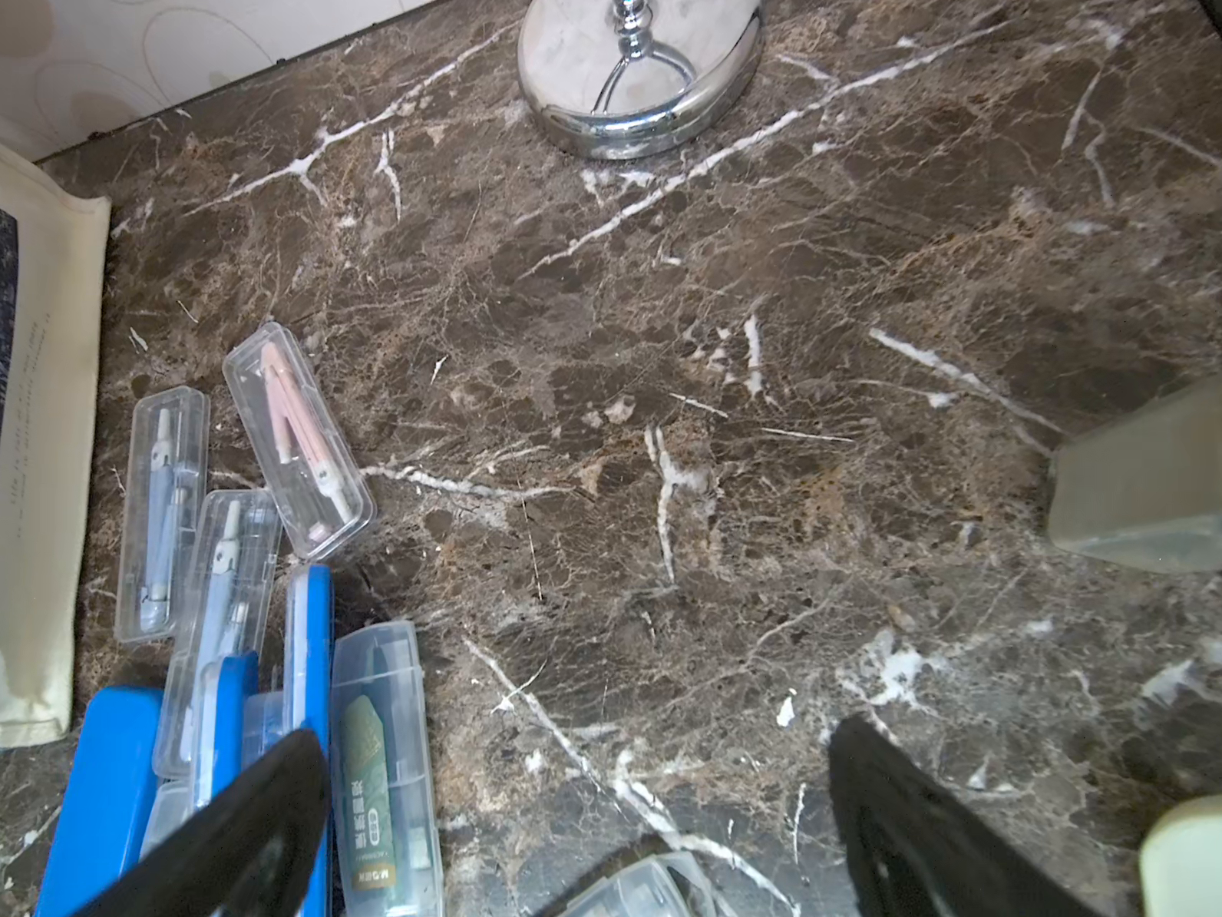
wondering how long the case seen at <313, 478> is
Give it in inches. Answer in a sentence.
That's around 5.4 inches.
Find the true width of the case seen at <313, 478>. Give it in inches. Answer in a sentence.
That'd be about 2.0 inches.
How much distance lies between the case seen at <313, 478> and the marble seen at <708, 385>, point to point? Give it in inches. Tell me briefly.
~8.6 inches
